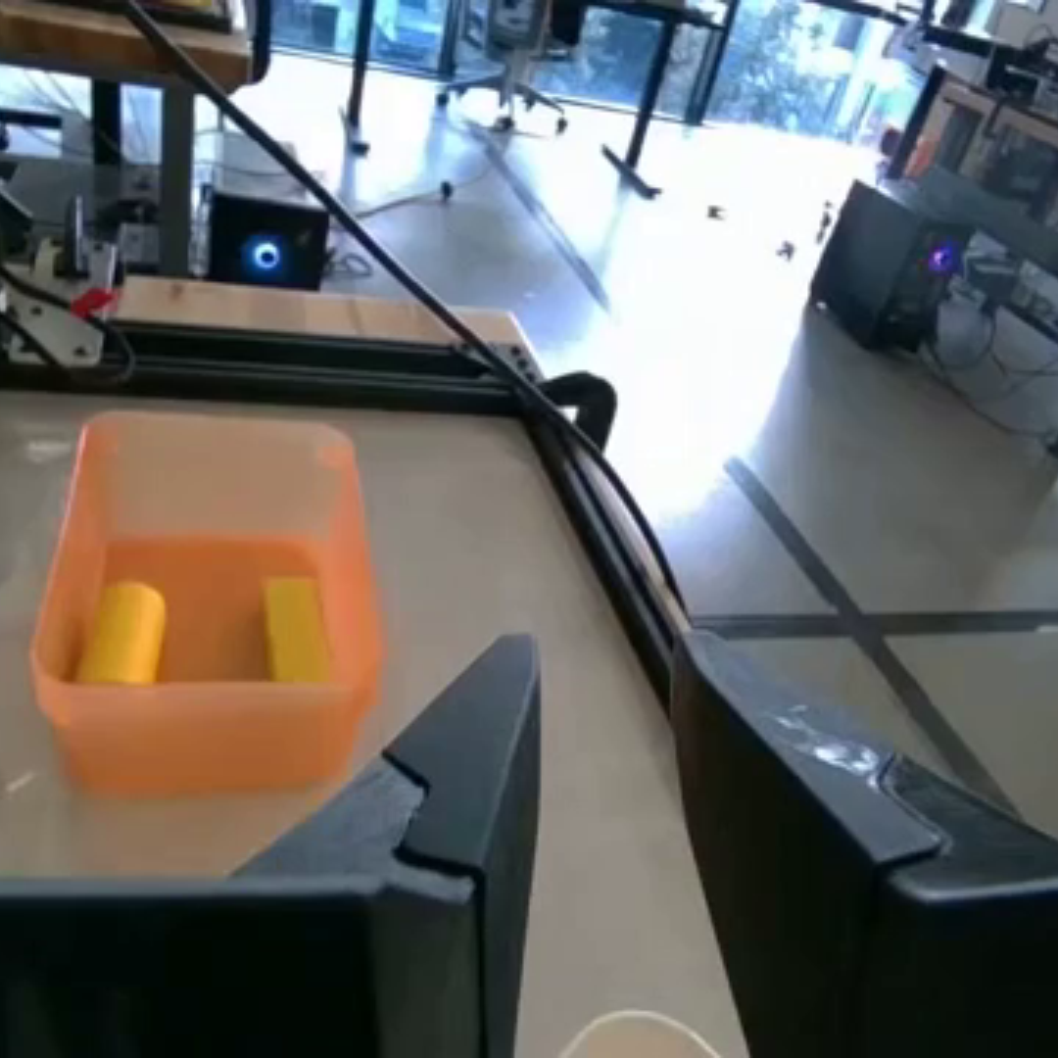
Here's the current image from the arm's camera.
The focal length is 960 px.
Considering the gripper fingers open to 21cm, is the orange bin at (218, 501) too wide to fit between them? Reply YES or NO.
NO.
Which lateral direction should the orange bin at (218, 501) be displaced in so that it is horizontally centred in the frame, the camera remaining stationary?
Right.
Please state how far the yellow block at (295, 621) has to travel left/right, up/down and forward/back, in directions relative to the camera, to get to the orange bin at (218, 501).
Left: 5.1cm, up: 5.6cm, forward: 5.0cm.
